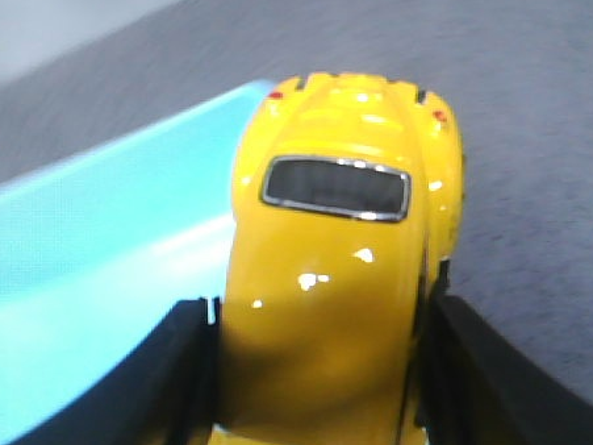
In this image, the depth of the surface at (321,437) is roughly 4.4 inches.
Between the surface at (183,11) and the surface at (246,281), the one lying at greater depth is the surface at (183,11).
Of the surface at (141,361) and the surface at (427,134), the one nearer the lens is the surface at (141,361).
Taking depth into account, the surface at (141,361) and the surface at (183,11) are 16.7 inches apart.
The distance from the camera to the surface at (387,374) is 4.3 inches.
The surface at (439,308) sits 4.3 inches from the camera.
Straight-line distance, the surface at (321,437) to the surface at (246,281): 1.2 inches.
Going straight from the surface at (439,308) to the surface at (427,134) covers 1.3 inches.
